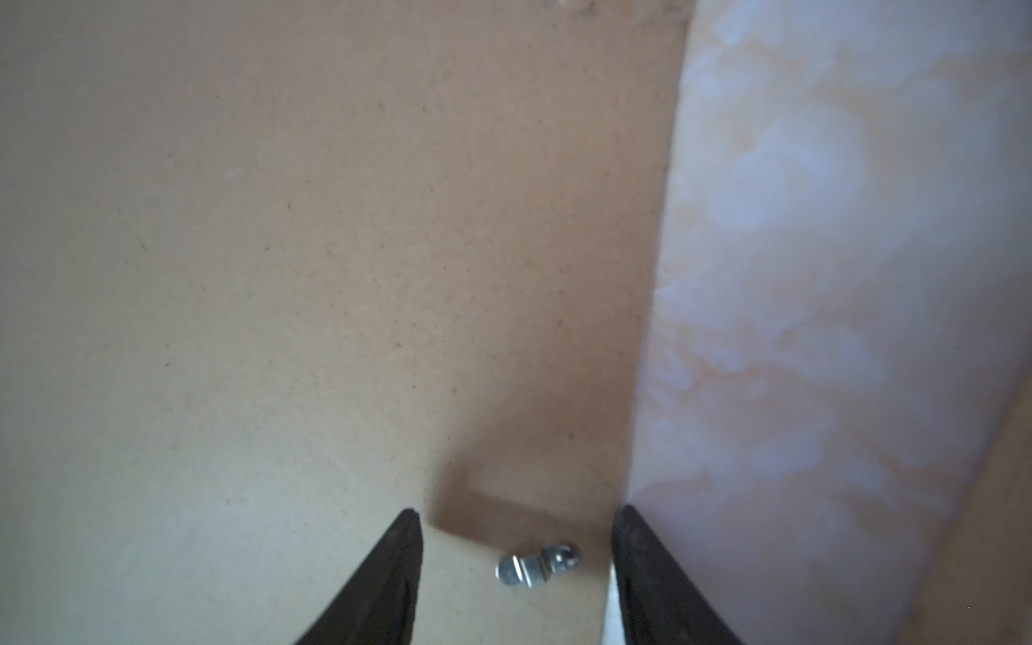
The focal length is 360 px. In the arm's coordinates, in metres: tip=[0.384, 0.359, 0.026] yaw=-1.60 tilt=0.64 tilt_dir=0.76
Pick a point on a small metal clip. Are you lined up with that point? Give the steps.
Small metal clip: pixel (536, 561)
Going straight down, the gripper lands at: (513, 523)
Gap right in the image ≈ 0.005 m
Gap up in the image ≈ -0.009 m
Image right, in the arm's axes = (cos(yaw), sin(yaw)) = (cos(-1.60), sin(-1.60)) = (-0.029, -1.000)
Image up, in the arm's axes = (-sin(yaw), cos(yaw)) = (1.000, -0.029)
Move = gap right · image right + gap up · image up = 0.005 · (-0.029, -1.000) + (-0.009) · (1.000, -0.029) = (-0.009, -0.005) m
Target = tip + move = (0.384, 0.359) + (-0.009, -0.005) = (0.375, 0.354) m
Distance to move = √((-0.009)² + (-0.005)²) = 0.010 m
Lined up (within 0.02 m)? 0.010 < 0.02, so yes
